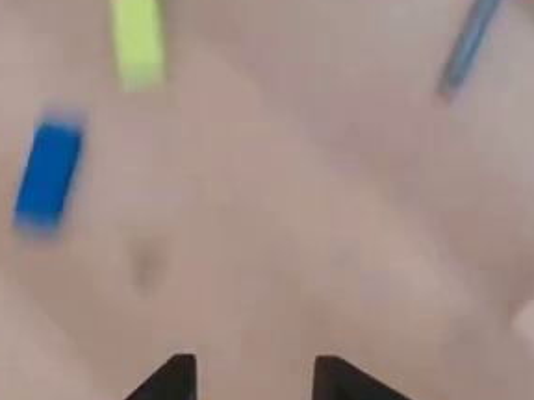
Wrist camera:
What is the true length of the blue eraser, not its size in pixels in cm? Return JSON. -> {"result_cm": 4.9}
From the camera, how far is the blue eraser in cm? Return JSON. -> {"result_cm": 27.3}
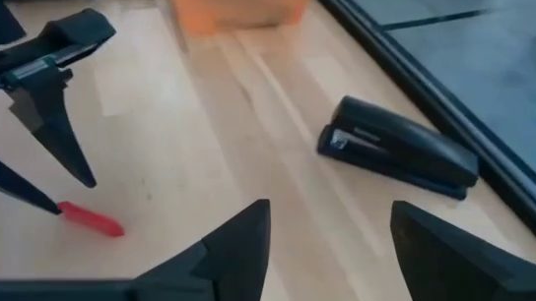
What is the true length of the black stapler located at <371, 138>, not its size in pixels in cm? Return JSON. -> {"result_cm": 14.5}
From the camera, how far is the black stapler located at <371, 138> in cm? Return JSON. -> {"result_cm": 29.5}
